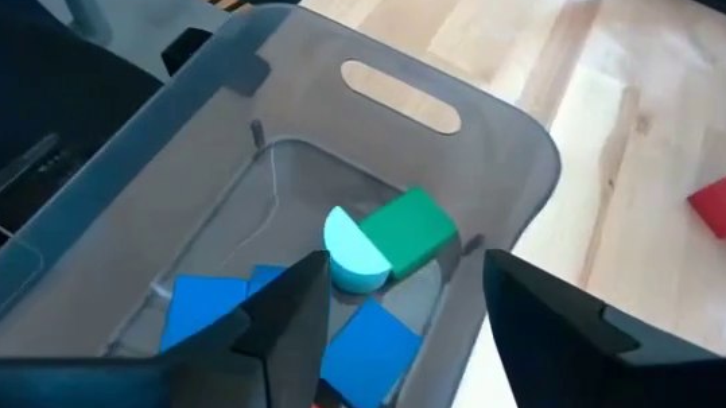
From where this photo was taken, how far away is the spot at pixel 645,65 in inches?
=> 11.9 inches.
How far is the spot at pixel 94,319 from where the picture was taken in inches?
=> 7.4 inches.
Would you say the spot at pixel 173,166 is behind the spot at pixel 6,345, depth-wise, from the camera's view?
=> Yes.
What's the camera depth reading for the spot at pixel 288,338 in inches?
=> 2.7 inches.
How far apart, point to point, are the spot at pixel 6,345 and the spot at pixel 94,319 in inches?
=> 1.3 inches.
